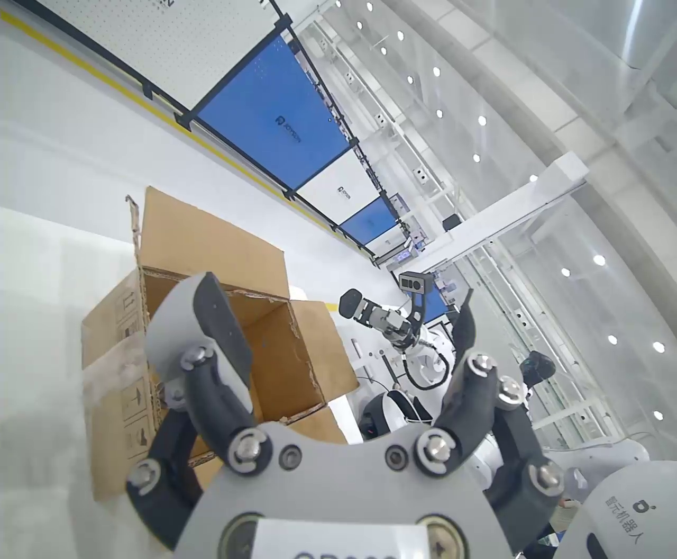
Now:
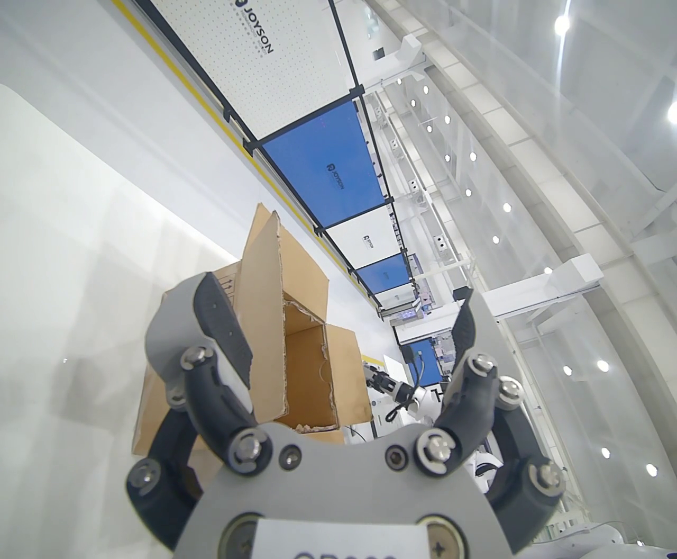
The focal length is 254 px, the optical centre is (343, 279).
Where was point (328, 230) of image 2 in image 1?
[298, 191]
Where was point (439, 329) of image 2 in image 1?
[436, 263]
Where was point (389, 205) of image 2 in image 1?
[355, 148]
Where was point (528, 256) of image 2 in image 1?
[512, 167]
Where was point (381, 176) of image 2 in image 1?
[340, 118]
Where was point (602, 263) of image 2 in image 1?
[586, 159]
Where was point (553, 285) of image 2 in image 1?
[540, 191]
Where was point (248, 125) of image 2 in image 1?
[174, 96]
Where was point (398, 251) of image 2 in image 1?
[377, 195]
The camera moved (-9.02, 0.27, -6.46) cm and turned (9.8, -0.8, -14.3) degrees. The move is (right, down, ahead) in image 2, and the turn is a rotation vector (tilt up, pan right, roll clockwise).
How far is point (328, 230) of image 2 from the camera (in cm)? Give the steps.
In image 1: (298, 191)
Lens distortion: small
Corrected for the turn = (298, 191) rotated by (-9.8, 0.8, 14.3) degrees = (320, 230)
Parallax in x = 320 - 328 = -8 px, too small to triangulate
Depth by eye ≈ 346.2 cm
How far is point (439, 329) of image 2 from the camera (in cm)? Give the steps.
In image 1: (436, 263)
Lens distortion: small
Corrected for the turn = (436, 263) rotated by (-9.8, 0.8, 14.3) degrees = (437, 331)
Parallax in x = 437 - 439 = -2 px, too small to triangulate
Depth by eye ≈ 599.9 cm
